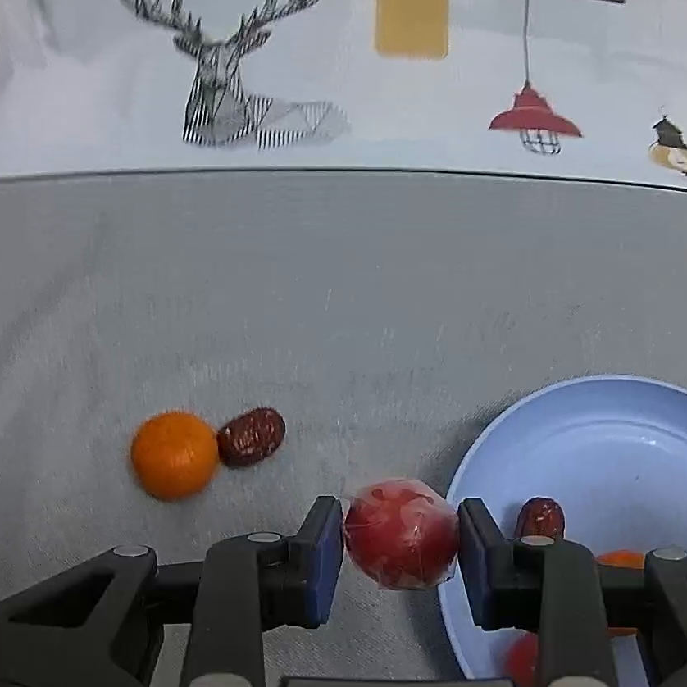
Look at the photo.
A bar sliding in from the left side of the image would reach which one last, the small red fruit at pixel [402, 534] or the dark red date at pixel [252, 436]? The small red fruit
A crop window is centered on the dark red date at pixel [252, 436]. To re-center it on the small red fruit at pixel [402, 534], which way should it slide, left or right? Right
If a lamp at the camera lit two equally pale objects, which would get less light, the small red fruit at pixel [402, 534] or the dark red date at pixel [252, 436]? The dark red date
